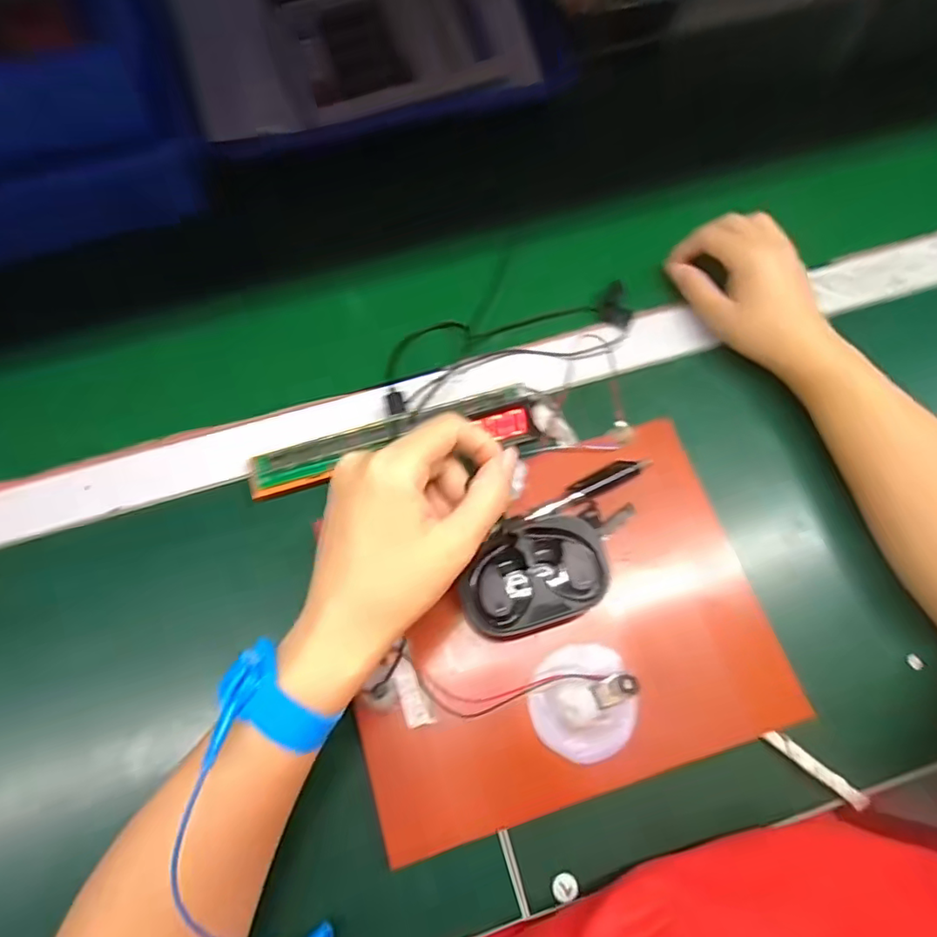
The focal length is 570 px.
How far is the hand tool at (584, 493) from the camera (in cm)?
36.8
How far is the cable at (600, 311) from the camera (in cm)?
43.4
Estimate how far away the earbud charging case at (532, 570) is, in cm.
34.0
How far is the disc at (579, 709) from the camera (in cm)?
32.7
